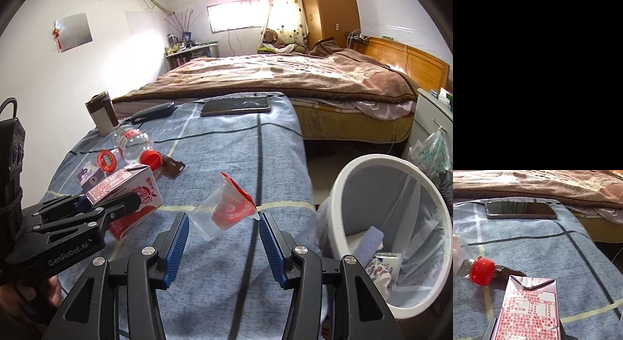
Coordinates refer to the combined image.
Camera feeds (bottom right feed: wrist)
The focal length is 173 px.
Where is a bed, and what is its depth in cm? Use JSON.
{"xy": [526, 177], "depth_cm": 91.2}
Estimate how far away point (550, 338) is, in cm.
8.4
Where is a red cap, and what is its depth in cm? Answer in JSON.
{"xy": [482, 271], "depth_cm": 17.7}
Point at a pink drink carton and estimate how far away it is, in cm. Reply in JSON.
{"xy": [529, 317], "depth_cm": 9.6}
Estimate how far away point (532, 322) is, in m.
0.093
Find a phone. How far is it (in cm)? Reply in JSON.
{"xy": [520, 209], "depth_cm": 36.2}
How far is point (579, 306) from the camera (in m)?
0.198
